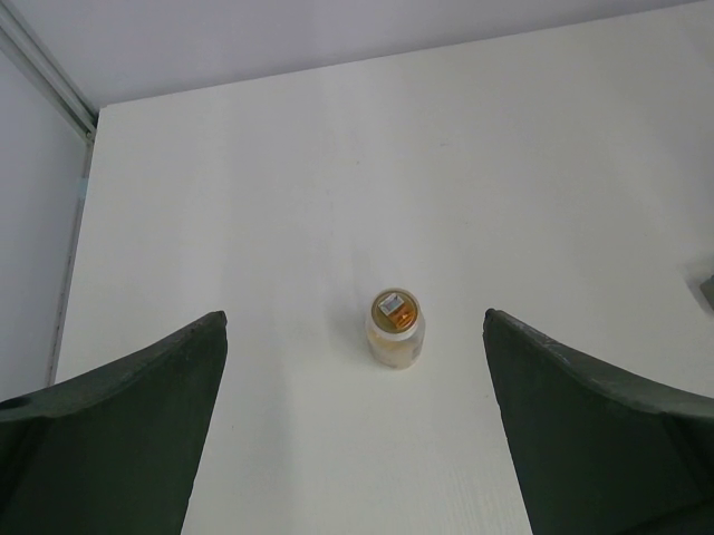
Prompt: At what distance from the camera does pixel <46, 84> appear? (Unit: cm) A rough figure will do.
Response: 54 centimeters

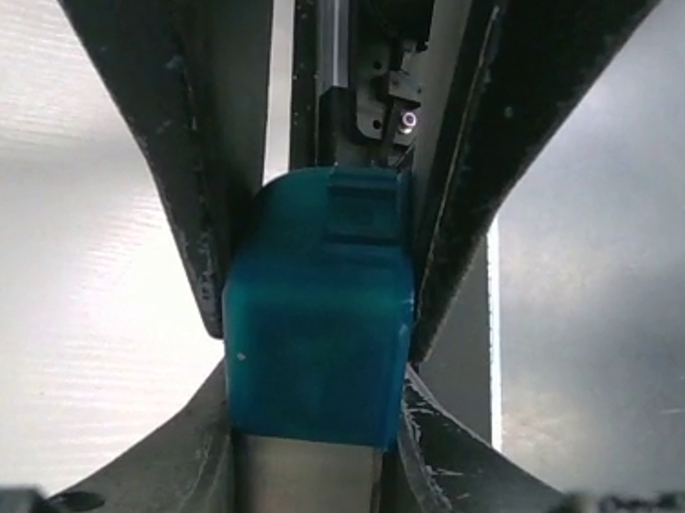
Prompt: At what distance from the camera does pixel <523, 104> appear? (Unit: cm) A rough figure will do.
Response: 7 centimeters

